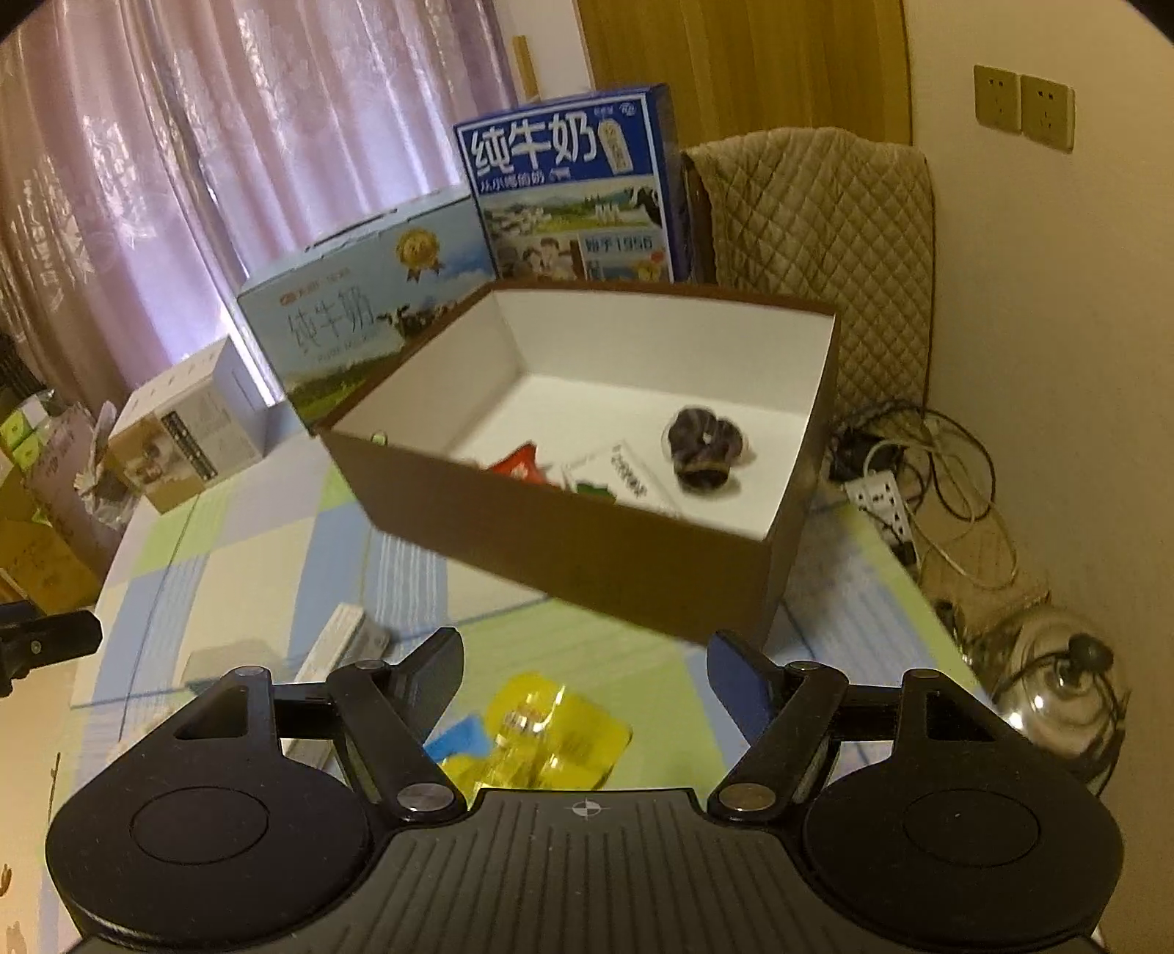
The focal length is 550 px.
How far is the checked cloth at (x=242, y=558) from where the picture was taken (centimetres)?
About 48.3 cm.

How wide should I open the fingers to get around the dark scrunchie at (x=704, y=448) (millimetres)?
About 58 mm.

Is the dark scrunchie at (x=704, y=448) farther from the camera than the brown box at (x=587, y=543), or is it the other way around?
The dark scrunchie.

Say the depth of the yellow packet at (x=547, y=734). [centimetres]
About 29.0 cm.

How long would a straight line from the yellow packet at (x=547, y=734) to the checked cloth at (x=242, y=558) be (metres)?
About 0.391 m.

